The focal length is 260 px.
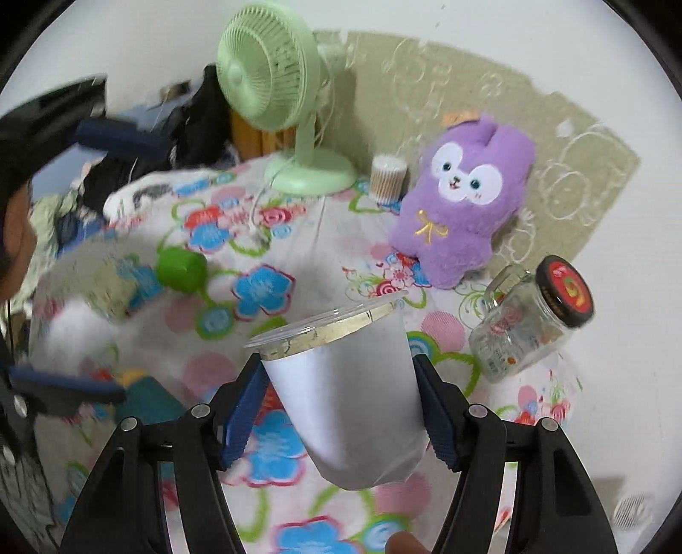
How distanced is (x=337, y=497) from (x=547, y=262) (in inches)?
10.90

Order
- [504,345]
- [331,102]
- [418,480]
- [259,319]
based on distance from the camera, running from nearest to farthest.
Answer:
[418,480]
[504,345]
[259,319]
[331,102]

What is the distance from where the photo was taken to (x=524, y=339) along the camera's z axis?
0.637 ft

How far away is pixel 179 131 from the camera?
2.250 ft

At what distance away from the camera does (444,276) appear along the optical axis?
308 millimetres

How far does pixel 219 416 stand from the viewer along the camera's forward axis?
0.234ft

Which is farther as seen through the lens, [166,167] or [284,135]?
[166,167]

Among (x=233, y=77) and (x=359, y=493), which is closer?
(x=359, y=493)

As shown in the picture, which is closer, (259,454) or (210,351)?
(259,454)

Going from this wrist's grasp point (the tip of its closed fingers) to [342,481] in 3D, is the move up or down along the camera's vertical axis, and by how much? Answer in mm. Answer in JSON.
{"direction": "down", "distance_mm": 39}

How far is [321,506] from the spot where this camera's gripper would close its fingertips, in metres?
0.16

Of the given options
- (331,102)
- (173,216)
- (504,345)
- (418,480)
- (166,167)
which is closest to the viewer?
(418,480)

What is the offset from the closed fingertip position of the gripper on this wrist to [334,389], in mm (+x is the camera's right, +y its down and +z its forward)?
(-3, -4, -47)

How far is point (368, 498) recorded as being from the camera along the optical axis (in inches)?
7.10

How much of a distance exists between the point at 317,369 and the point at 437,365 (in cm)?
22.1

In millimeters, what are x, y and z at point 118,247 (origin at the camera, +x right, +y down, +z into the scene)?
(-373, -75, 323)

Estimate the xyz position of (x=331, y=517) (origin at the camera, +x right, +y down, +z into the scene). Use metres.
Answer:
(-0.006, 0.198, 0.167)

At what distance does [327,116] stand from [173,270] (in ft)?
1.46

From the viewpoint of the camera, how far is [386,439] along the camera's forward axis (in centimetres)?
8.3

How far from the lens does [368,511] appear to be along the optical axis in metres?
0.17

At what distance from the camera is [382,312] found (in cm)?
9.0

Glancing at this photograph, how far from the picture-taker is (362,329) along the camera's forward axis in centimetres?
8.5

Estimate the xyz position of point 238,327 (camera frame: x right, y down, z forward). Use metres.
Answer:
(-0.109, 0.039, 0.269)

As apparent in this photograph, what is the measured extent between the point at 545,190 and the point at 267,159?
50.4cm

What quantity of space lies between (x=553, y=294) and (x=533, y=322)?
36mm

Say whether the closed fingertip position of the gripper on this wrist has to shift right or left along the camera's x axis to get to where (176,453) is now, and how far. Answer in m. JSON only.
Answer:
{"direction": "left", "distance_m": 0.046}
